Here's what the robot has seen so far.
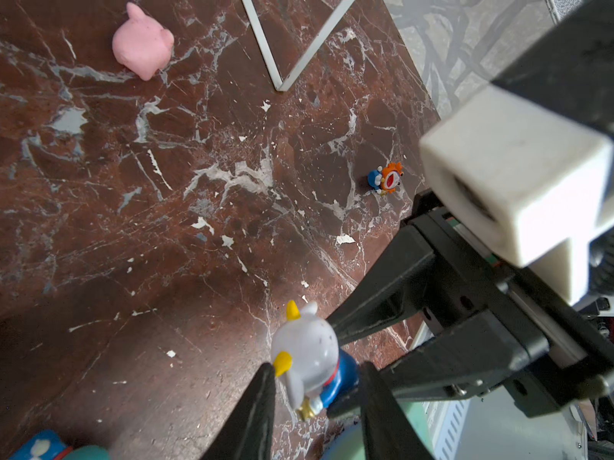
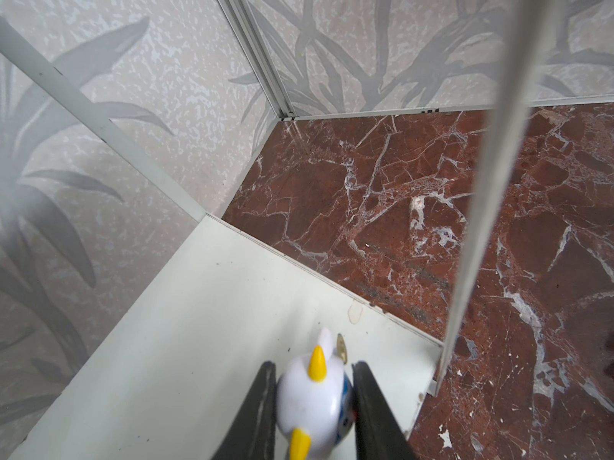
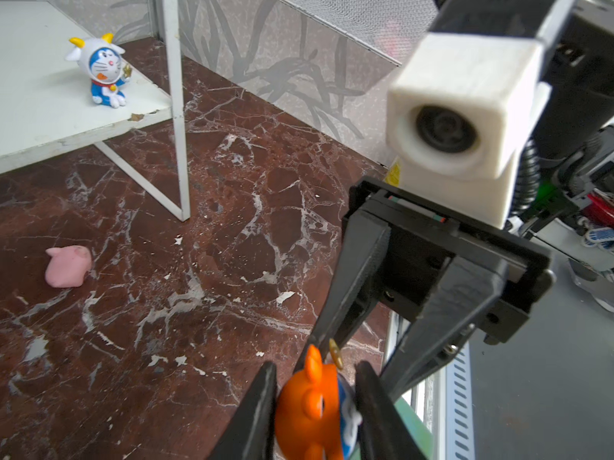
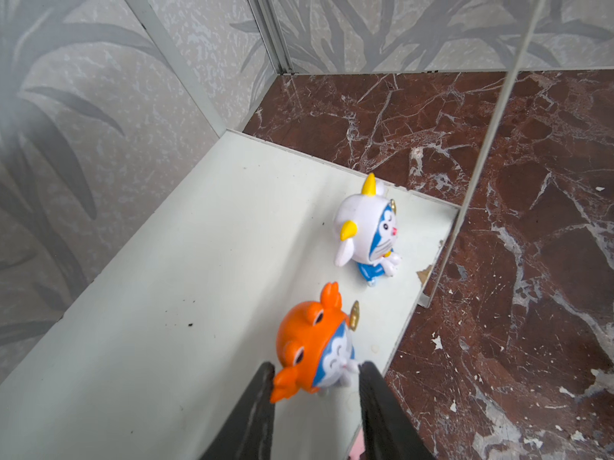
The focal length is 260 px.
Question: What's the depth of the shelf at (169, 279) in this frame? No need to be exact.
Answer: 173 millimeters.

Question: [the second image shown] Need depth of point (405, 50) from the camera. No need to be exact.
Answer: Its depth is about 430 millimeters.

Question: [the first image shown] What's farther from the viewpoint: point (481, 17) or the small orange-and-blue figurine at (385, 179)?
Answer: It's point (481, 17).

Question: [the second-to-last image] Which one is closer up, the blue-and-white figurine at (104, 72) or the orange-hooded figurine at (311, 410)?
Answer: I'd say the orange-hooded figurine.

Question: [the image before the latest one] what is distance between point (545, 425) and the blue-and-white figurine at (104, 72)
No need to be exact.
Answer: Estimated: 632 millimeters.

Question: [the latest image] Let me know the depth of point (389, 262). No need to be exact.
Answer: Estimated at 128 millimeters.

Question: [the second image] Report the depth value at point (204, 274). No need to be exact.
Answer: The depth is 191 millimeters.

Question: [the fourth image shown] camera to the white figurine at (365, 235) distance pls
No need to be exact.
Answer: The depth is 102 millimeters.

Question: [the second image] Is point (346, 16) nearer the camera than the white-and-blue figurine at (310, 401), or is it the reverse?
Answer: The white-and-blue figurine at (310, 401) is in front.

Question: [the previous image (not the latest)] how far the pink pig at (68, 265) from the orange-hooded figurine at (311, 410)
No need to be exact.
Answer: Around 321 millimeters.

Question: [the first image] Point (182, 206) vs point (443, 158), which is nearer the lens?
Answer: Point (443, 158) is the nearer one.

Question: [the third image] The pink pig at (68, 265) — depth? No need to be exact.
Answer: It's about 278 millimeters away.

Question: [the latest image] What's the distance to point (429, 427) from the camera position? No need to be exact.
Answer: Maybe 224 millimeters.

